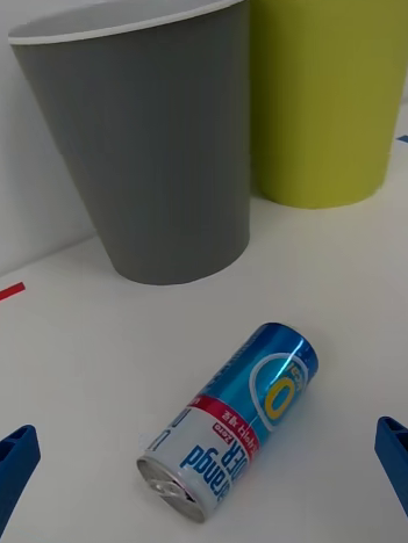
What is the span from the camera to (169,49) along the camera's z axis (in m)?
0.32

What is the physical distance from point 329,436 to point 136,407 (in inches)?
5.56

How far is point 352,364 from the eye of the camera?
337 mm

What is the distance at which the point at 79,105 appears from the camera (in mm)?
347

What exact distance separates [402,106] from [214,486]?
0.74 metres

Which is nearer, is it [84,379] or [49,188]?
[84,379]

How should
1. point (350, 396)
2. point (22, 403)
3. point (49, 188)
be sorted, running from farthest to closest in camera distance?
point (49, 188)
point (22, 403)
point (350, 396)

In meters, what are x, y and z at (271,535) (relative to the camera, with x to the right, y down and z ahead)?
(0.038, 0.148, 0.244)

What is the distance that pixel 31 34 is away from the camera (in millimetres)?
419

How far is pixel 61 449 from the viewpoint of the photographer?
1.043 feet

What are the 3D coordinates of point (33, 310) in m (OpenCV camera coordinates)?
(-0.173, 0.040, 0.462)

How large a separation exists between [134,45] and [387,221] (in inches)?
12.57

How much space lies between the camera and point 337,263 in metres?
0.45

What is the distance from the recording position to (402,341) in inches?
13.68

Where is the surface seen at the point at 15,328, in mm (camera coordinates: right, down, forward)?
(-182, 56, 442)

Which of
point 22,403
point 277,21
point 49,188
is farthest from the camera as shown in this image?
point 49,188

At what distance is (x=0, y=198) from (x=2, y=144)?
0.06 m

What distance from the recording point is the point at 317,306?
1.309ft

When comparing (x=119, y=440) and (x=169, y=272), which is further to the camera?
(x=169, y=272)

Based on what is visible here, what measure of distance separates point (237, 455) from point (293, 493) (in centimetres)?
4.5

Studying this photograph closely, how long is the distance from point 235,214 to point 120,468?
0.25 metres

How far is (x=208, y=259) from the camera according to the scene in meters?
0.45

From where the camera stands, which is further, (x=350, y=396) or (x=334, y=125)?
(x=334, y=125)
